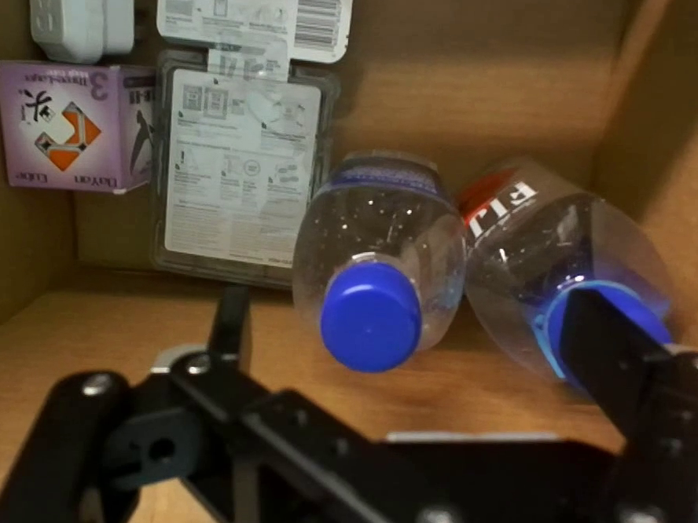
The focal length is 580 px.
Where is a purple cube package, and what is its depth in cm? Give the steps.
Position in the image: (76, 107)
Edge pixels: (70, 189), (76, 65)
Apparent size = √((76 - 70)² + (189 - 65)²) = 124 px
True size ≈ 6.0 cm
Distance = focal length · true size / apparent size = 580 · 6.0 / 124 = 28.1 cm
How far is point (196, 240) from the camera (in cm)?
33.4
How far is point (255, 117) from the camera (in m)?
0.309
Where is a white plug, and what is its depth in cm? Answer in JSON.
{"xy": [80, 1], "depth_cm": 26.8}
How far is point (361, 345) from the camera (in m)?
0.163
